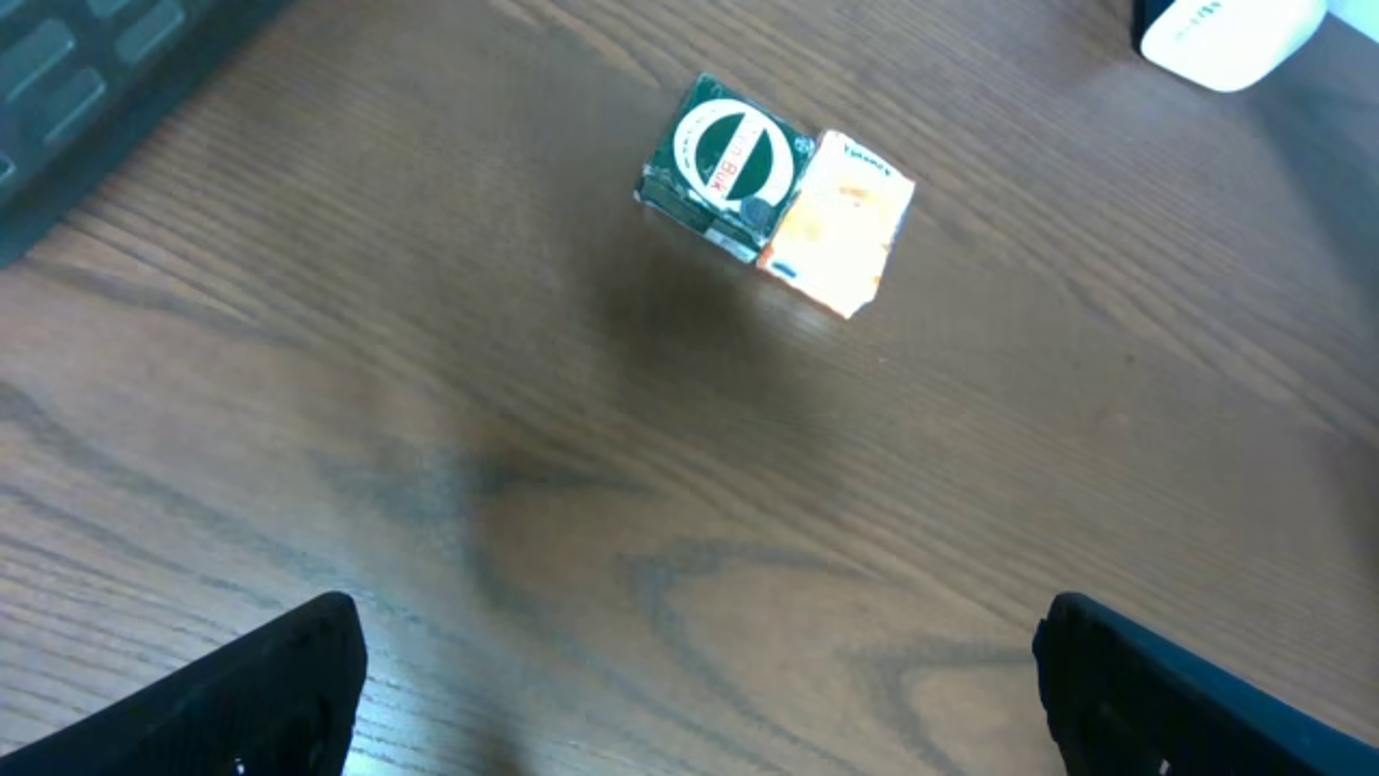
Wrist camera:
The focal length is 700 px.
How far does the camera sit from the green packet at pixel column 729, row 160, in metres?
That's 0.307 m.
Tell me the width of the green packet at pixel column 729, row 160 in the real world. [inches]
2.4 in wide.
